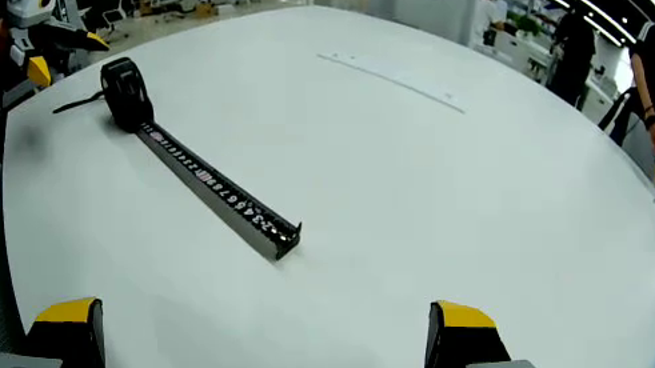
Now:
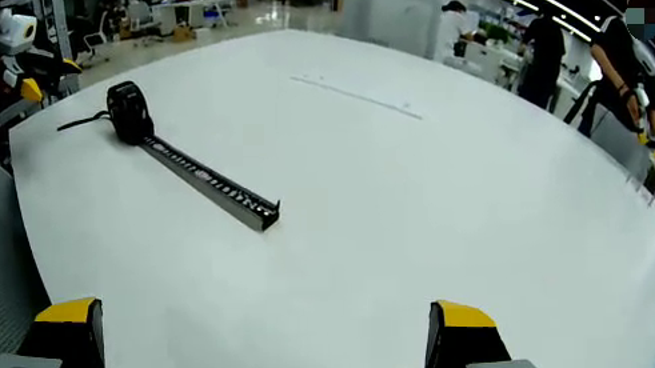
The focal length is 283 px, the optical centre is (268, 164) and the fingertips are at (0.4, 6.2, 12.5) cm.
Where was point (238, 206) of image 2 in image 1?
[244, 220]
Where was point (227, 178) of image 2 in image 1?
[234, 183]
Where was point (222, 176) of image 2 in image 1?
[228, 180]
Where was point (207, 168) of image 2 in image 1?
[210, 168]
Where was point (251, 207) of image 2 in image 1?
[260, 224]
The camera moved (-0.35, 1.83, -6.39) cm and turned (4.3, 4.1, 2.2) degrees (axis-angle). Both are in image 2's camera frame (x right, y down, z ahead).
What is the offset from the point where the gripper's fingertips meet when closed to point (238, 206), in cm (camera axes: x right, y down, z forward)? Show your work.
In image 1: (244, 220)
Lens distortion: small
Corrected for the turn = (244, 220) rotated by (-4.3, -4.1, -2.2) degrees = (225, 244)
Shift in y = 244 - 206 = 38 px
Pixels from centre = 244 - 164 = 80 px
Depth = (focal length × move down - pixels from centre × move ahead) / shift = (283 × 1.83 - 80 × (-6.39)) / 38 = (517.89 - (-511.2)) / 38 = 1029.09 / 38 = 27.1 cm
Right of the camera = (x - centre x) × depth / focal length = (238 - 268) × 27.1 / 283 = -2.9 cm
Down from the camera = (y - centre y) × depth / focal length = (206 - 164) × 27.1 / 283 = 4.0 cm
From the fingertips = (right, down, depth) - fingertips = (-2.9, 4.0, 27.1) - (0.4, 6.2, 12.5) = (-3.3, -2.2, 14.6) cm
Is that point where the fingertips would close? no
